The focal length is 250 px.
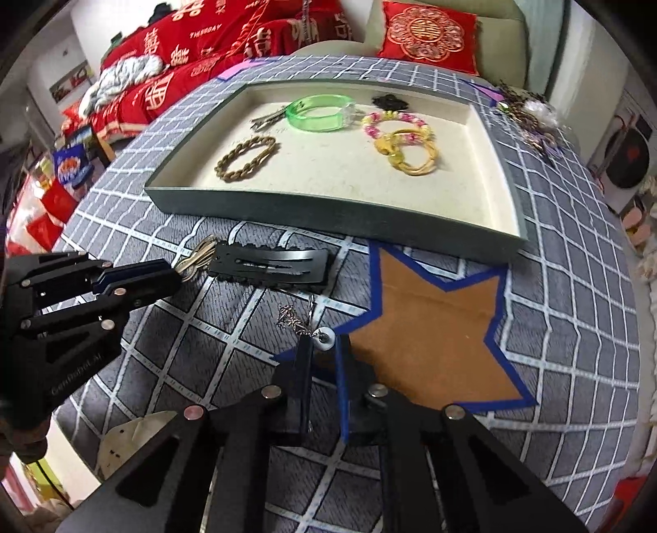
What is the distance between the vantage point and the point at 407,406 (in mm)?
67

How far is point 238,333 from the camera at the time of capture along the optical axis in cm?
14.2

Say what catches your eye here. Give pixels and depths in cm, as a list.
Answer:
- white bead (325, 339): 13.5 cm

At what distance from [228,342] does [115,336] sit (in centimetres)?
6.9

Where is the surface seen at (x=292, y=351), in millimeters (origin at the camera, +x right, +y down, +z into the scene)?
(-16, 40, 136)

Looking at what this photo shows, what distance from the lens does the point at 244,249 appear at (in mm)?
160

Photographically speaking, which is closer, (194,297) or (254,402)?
(254,402)

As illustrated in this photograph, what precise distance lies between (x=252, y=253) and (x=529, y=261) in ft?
0.676

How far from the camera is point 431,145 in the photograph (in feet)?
0.620

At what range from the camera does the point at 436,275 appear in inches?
5.86

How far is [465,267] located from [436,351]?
0.062 metres

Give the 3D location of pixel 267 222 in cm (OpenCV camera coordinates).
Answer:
(-3.8, -4.1, 17.2)

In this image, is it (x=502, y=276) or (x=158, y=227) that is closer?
(x=502, y=276)

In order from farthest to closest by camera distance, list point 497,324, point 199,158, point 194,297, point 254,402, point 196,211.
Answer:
point 199,158 → point 196,211 → point 194,297 → point 497,324 → point 254,402

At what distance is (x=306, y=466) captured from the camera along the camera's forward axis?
0.107 metres

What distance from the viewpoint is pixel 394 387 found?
12.3 cm

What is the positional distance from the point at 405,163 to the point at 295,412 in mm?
199

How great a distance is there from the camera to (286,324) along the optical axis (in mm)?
143
